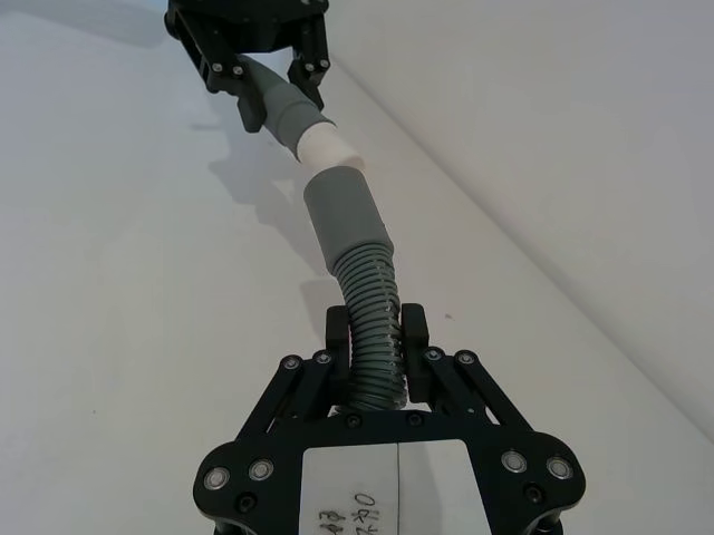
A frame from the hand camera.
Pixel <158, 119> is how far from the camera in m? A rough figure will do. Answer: 0.44 m
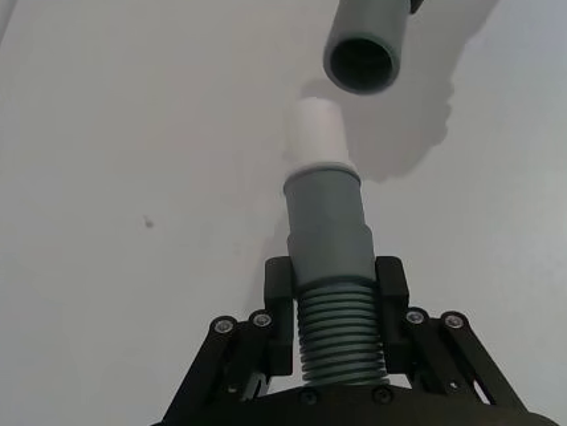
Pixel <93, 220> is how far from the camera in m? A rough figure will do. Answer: 0.32 m
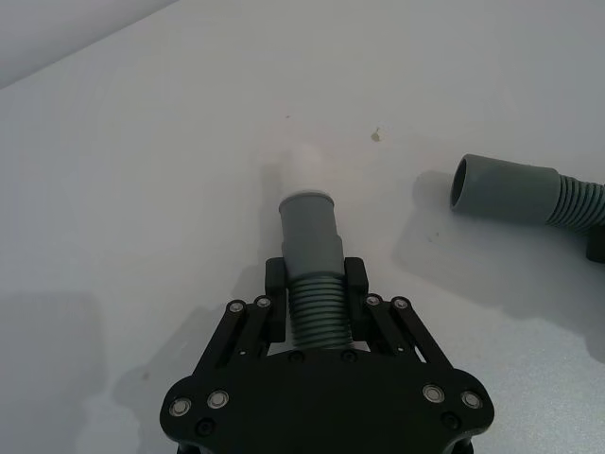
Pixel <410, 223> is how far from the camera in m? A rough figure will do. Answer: 0.19 m
